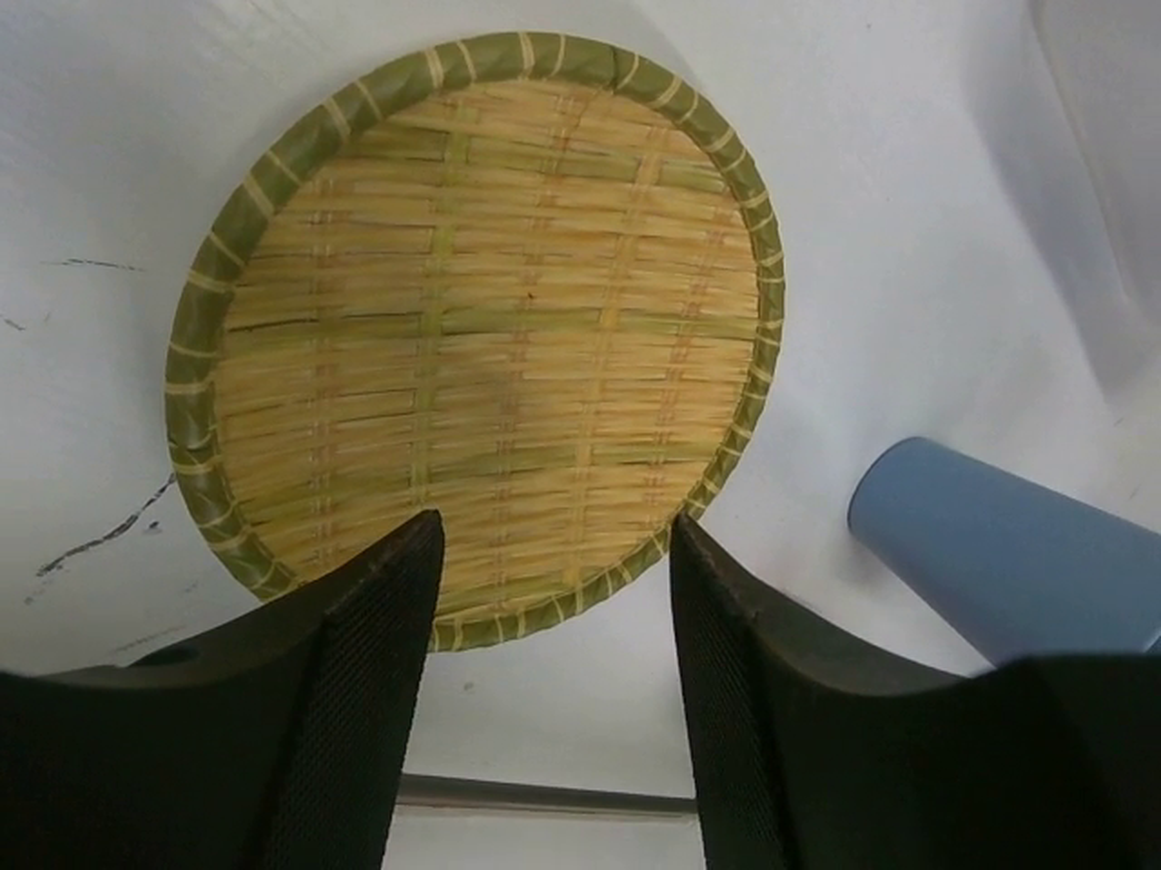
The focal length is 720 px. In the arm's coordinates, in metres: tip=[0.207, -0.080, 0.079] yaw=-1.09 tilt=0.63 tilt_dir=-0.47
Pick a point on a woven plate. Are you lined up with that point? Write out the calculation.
Woven plate: at (479, 327)
Where the gripper would land if lowered vertically: (441, 400)
Error right in the image ~ 0.013 m
Error up in the image ~ 0.019 m
Image right, in the arm's axes = (cos(yaw), sin(yaw)) = (cos(-1.09), sin(-1.09)) = (0.462, -0.887)
Image up, in the arm's axes = (-sin(yaw), cos(yaw)) = (0.887, 0.462)
Move = error right * image right + error up * image up = 0.013 * (0.462, -0.887) + 0.019 * (0.887, 0.462) = (0.023, -0.003) m
New position = tip + move = (0.207, -0.080) + (0.023, -0.003) = (0.230, -0.083) m
Length of the move = sqrt(0.023**2 + (-0.003)**2) = 0.023 m
Lined up (within 0.02 m)? 0.023 >= 0.02, so no
